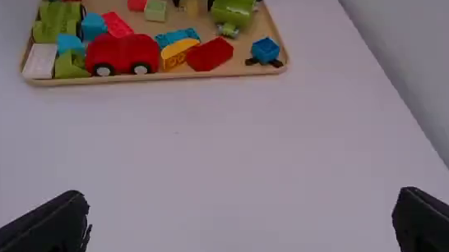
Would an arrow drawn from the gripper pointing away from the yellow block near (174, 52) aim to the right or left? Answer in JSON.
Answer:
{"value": "right"}
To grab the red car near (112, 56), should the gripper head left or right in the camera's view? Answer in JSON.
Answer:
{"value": "left"}
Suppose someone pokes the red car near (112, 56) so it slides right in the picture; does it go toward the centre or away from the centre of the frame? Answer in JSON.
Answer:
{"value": "toward the centre"}
